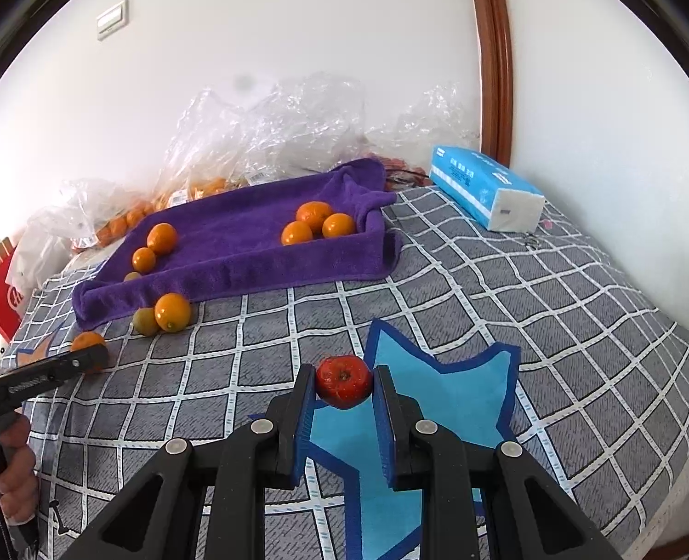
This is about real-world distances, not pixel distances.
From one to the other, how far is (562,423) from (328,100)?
1.383ft

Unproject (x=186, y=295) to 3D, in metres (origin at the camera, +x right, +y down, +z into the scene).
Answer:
(-0.144, 0.012, 0.230)

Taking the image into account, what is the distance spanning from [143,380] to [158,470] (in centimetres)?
16.0

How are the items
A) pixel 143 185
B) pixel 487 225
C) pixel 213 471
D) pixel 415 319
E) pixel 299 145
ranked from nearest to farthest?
pixel 213 471
pixel 415 319
pixel 487 225
pixel 299 145
pixel 143 185

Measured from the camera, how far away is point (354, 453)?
12.3 cm

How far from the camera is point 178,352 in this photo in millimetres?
191

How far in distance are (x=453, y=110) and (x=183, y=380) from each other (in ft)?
1.754

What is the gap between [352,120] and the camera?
360mm

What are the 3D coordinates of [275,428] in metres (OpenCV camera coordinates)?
(-0.020, 0.043, 0.073)

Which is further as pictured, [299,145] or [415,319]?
[299,145]

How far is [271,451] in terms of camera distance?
0.068 metres

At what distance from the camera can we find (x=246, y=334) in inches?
7.92

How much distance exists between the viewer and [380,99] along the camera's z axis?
0.476 meters

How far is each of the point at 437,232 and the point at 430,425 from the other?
24.3cm

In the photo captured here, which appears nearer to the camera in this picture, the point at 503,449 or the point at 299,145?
the point at 503,449

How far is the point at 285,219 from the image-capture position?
34.2cm

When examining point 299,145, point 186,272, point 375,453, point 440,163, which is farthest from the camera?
point 299,145

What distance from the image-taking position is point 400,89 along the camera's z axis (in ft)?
1.534

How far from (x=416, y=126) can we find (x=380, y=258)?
34.2 centimetres

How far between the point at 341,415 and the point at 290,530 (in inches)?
2.74

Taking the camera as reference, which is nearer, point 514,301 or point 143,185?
point 514,301

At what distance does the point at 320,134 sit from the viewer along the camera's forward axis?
0.380m

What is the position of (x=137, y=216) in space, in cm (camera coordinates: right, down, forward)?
(-40.2, -13.3, 43.6)
